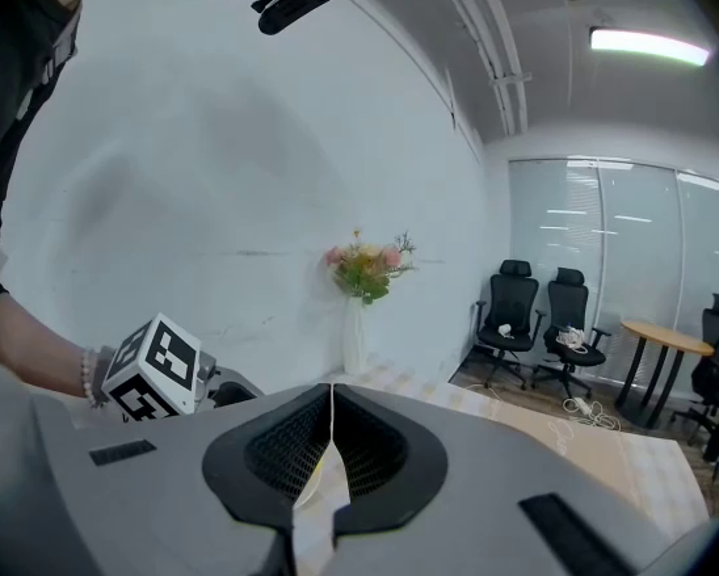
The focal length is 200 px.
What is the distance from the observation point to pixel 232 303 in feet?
1.025

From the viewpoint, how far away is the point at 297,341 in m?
0.426

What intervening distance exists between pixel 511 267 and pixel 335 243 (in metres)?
2.230

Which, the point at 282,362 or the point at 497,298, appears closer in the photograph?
the point at 282,362

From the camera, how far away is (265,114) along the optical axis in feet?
0.946

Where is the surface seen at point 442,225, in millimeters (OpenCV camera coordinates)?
(444, -330, 989)

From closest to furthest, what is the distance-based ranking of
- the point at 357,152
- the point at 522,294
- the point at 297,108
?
the point at 297,108 < the point at 357,152 < the point at 522,294

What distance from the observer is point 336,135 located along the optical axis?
0.424 m

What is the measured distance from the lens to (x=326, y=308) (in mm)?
478

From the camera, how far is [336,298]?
50.0 centimetres

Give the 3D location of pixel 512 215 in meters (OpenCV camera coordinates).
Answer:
(1.767, -0.810, 1.920)

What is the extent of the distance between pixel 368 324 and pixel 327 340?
0.536ft

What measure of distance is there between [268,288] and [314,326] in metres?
0.150

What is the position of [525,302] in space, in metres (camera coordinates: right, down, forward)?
(1.699, 0.153, 1.731)

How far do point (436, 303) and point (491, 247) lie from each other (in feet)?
5.281

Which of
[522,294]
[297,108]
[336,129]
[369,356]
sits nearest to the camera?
[297,108]

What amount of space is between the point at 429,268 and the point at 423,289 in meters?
0.110

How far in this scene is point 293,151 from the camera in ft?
1.151

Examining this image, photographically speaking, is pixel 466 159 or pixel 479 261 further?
pixel 479 261

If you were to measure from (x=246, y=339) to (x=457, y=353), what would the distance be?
178.1cm

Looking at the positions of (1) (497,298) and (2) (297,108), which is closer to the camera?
(2) (297,108)

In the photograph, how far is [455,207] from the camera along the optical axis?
1.138 metres

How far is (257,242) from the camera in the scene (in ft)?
1.090
